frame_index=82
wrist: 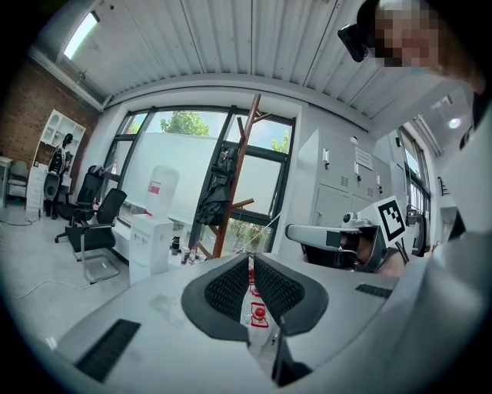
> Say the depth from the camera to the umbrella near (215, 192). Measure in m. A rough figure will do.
0.3
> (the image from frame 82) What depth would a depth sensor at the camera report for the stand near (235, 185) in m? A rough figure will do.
0.4
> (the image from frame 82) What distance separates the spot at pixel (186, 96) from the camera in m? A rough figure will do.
1.3
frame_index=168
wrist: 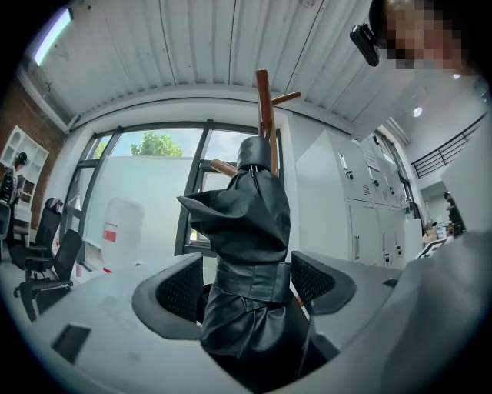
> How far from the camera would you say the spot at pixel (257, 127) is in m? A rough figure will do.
1.5
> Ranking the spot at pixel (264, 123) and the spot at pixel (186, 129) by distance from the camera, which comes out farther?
spot at pixel (186, 129)
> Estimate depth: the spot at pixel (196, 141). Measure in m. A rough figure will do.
1.3
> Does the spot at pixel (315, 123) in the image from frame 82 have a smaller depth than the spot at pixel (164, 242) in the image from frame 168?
No.
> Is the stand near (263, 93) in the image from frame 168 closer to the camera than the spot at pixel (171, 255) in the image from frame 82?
Yes.
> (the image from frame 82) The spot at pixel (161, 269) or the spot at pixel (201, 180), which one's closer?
spot at pixel (161, 269)
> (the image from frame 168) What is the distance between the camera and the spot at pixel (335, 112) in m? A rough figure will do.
1.3
